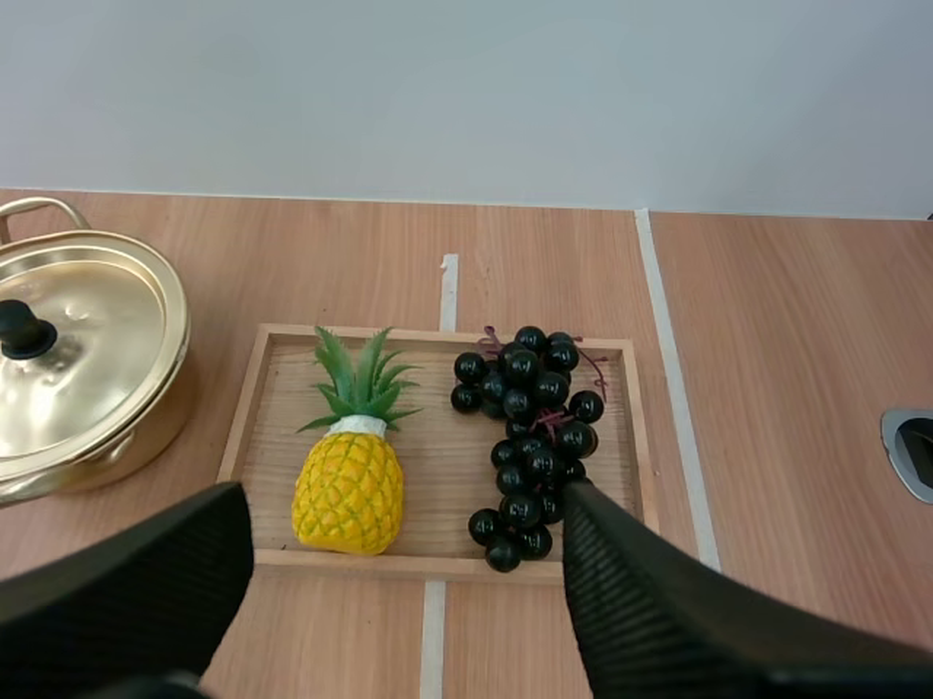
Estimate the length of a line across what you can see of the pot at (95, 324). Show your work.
Actual size ~ 16.2 cm
Edges: (97, 232), (97, 487)
Size in the image = 487 - 232 = 255 px
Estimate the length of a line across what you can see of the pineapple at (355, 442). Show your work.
Actual size ~ 12.4 cm
Edges: (341, 550), (370, 338)
Size in the image = sqrt((370 - 341)**2 + (550 - 338)**2) = 214 px
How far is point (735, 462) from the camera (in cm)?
37.2
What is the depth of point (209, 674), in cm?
30.1
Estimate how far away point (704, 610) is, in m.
0.066
